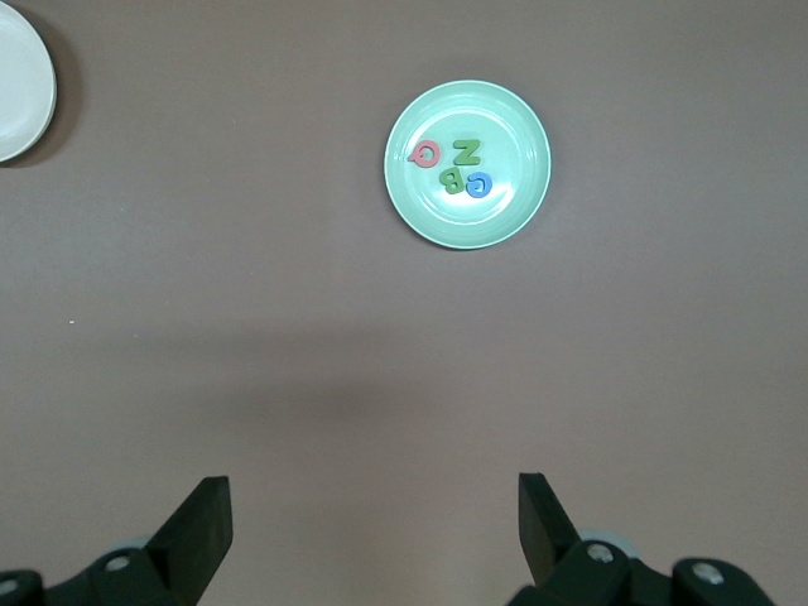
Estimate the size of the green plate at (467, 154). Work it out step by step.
True span ≈ 19.8 cm
Edges: (467, 81), (467, 248)
Span in the image = 248 - 81 = 167 px
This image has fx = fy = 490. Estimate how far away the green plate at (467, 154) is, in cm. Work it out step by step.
Distance = focal length × true span / span in the image = 490 × 19.8 / 167 = 58.1 cm
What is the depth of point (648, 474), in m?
0.630
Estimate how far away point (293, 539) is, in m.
0.652
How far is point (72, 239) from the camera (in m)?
0.626
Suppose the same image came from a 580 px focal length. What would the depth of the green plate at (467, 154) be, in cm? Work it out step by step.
Distance = focal length × true span / span in the image = 580 × 19.8 / 167 = 68.8 cm
